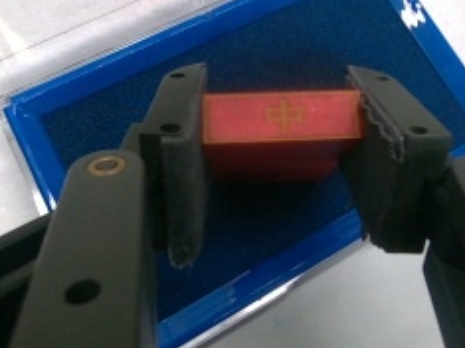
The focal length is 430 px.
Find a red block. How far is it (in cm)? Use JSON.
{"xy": [281, 133], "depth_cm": 8.2}
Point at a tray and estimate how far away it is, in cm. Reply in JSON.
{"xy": [458, 117], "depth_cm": 13.4}
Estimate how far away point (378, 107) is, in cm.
8.7
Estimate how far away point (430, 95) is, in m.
0.136
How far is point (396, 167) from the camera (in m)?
0.078
